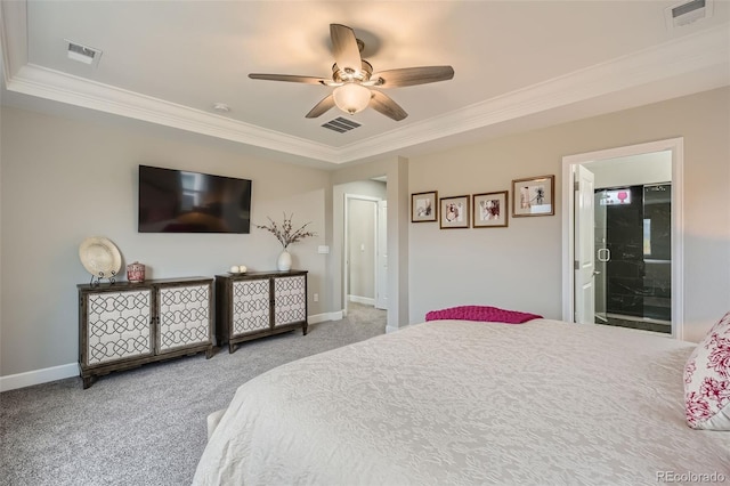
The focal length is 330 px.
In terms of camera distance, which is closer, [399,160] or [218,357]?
[218,357]

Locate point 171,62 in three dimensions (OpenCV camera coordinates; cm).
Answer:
(-145, -136, 248)

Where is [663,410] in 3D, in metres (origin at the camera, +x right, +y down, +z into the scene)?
(0.98, 0.55, 1.08)

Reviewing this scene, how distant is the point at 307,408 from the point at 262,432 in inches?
7.4

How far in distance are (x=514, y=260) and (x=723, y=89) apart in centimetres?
203

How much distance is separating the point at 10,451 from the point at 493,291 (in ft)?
13.3

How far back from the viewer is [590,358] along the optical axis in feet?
5.00

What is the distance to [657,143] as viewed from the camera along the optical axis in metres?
2.71

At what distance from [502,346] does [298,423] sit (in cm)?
113

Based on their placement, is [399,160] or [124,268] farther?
[399,160]

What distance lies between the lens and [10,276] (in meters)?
2.89

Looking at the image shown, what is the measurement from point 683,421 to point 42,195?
178 inches

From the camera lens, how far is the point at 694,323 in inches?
101

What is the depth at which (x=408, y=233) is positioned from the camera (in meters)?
4.59

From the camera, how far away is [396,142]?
4.11 meters

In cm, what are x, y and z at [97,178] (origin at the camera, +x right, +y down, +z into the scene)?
(-268, -65, 331)

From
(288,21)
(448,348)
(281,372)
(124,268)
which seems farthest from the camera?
(124,268)

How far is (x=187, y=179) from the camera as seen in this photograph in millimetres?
3758

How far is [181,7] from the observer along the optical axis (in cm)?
192

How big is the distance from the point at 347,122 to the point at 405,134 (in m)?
0.74

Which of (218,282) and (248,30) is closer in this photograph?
(248,30)

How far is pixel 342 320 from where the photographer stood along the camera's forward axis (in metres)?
5.41

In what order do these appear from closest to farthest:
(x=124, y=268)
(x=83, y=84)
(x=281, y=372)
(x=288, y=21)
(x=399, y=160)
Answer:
(x=281, y=372) < (x=288, y=21) < (x=83, y=84) < (x=124, y=268) < (x=399, y=160)
